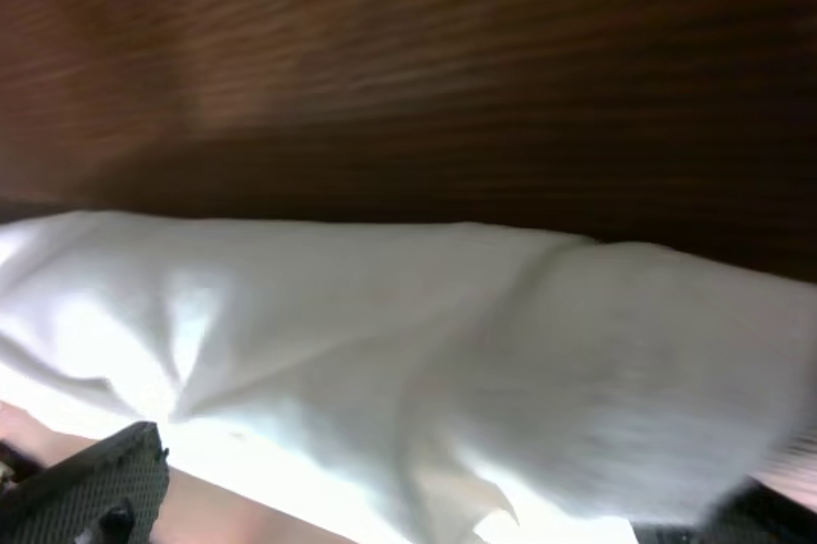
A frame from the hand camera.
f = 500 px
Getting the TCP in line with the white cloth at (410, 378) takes 0.003 m right and 0.017 m up.
